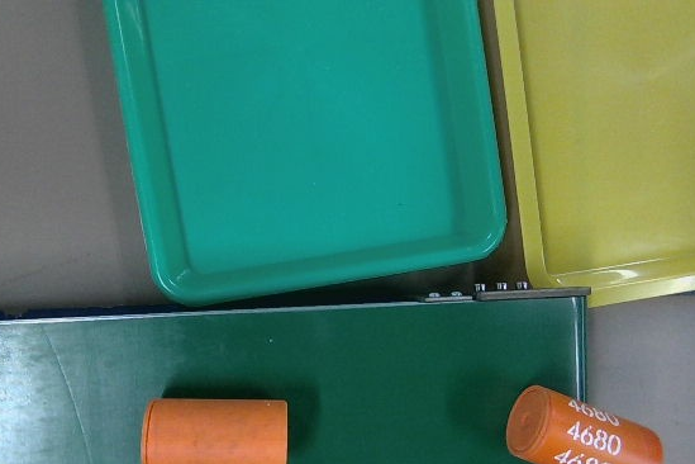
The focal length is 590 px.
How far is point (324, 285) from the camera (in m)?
0.43
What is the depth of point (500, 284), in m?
0.39
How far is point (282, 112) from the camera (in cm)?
42.1
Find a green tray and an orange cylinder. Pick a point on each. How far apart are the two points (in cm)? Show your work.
Green tray: at (313, 142), depth: about 42.5 cm
Orange cylinder: at (566, 436), depth: about 34.7 cm
Difference across the image: about 24.6 cm
Depth difference = 42.5 - 34.7 = 7.8 cm
Straight-line distance = sqrt(difference across the image^2 + depth difference^2) = sqrt(24.6^2 + 7.8^2) = 25.8 cm
